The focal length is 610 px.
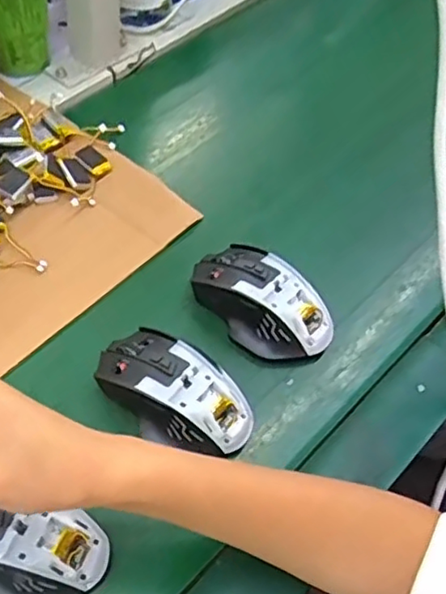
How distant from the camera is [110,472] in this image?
273 mm

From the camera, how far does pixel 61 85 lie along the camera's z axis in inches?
26.64

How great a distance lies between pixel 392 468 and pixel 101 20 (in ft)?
1.688

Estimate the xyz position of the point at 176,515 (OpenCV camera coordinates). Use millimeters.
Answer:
(-23, 112, 295)

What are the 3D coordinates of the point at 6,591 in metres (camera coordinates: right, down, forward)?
(-0.129, 0.173, 0.321)

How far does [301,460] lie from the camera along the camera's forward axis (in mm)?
427

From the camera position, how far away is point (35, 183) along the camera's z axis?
0.546 meters

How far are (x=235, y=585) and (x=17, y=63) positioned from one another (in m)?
0.561

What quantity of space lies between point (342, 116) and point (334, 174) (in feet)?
0.393

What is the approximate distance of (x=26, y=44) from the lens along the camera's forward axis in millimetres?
654

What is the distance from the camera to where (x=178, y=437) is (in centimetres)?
40.1

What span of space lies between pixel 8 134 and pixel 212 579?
1.422 ft

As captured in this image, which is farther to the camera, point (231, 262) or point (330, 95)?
point (330, 95)

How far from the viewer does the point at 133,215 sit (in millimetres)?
559

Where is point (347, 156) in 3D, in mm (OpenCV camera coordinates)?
(218, -238, 1243)

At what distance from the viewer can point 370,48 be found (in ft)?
3.583

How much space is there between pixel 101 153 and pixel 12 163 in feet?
0.271

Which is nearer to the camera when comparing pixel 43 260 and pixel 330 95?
pixel 43 260

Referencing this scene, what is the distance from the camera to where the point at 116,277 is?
519 millimetres

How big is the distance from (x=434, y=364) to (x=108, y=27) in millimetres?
465
